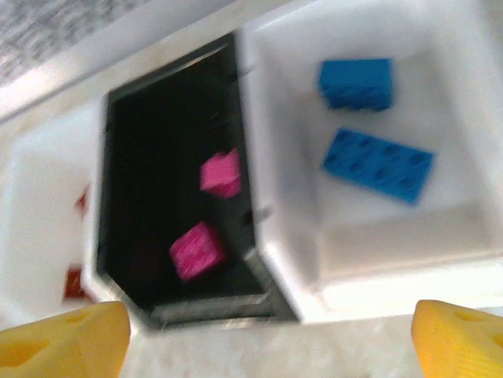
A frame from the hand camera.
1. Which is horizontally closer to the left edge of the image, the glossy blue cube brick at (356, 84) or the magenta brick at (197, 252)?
the magenta brick
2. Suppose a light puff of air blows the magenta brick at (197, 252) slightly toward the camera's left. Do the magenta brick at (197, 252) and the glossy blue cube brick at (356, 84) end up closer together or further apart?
further apart
